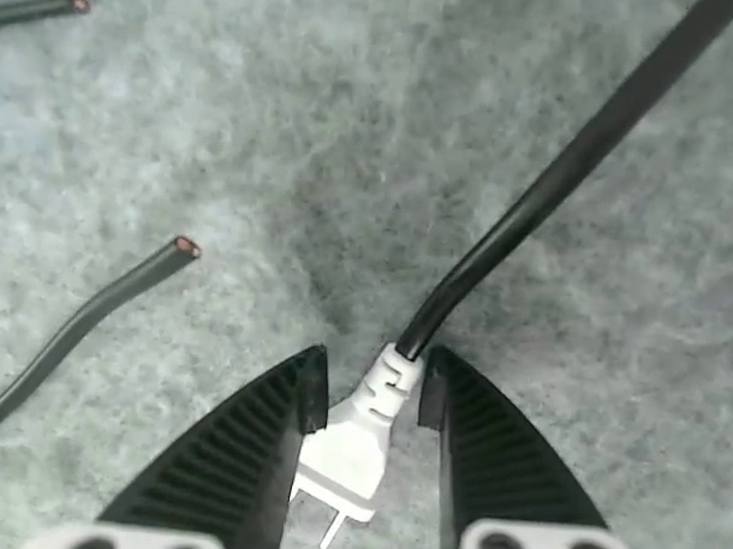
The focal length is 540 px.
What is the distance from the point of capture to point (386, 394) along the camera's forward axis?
129 mm

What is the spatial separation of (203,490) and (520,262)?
0.255 ft

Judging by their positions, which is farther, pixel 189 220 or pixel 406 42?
pixel 189 220

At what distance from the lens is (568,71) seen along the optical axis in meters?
0.106

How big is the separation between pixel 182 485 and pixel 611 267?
9.3 centimetres

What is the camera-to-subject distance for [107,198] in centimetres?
13.6

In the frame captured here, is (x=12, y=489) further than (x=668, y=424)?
Yes

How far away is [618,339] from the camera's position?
0.122 metres

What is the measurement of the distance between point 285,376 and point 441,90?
0.068 metres

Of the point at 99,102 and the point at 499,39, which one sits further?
the point at 99,102

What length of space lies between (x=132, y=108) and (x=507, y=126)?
8.5 centimetres

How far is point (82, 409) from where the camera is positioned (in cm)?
16.2

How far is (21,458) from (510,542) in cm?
16.5

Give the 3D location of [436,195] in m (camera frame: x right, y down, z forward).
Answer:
(0.015, -0.017, 0.120)

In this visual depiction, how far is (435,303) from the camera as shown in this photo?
12.3 centimetres

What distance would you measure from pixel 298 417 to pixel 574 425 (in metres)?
0.067

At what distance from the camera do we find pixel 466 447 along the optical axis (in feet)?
0.316

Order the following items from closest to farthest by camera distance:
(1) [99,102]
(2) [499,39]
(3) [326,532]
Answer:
(2) [499,39] < (1) [99,102] < (3) [326,532]

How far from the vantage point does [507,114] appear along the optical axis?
0.111 meters

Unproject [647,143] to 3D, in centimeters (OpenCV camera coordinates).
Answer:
(5.4, -2.5, 10.7)

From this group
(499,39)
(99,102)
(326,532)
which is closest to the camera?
(499,39)

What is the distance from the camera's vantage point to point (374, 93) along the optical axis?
115mm

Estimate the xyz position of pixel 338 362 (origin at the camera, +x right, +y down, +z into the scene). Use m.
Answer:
(-0.007, 0.022, 0.139)
